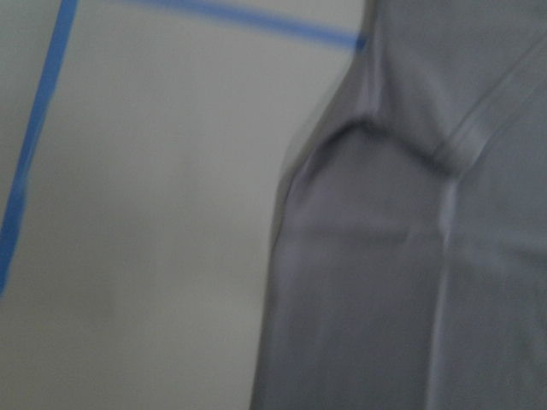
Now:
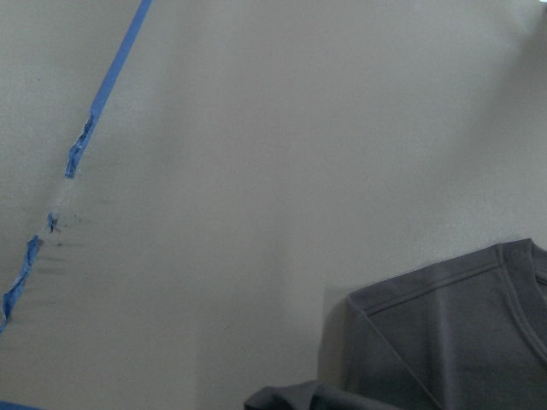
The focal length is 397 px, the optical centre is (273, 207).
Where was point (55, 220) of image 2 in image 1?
out of view
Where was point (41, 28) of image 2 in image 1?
out of view
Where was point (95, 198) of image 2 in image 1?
out of view
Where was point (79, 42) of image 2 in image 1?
out of view
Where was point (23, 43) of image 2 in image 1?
out of view
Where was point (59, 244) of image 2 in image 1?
out of view
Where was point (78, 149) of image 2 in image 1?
out of view
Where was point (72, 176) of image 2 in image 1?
out of view
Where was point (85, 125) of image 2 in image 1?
out of view
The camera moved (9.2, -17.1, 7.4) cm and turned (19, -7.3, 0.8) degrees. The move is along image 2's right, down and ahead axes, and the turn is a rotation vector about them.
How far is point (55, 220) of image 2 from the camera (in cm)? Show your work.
In image 1: out of view, so can't triangulate
Depth ≈ 26.4 cm
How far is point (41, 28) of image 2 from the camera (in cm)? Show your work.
In image 1: out of view, so can't triangulate
Depth ≈ 33.8 cm
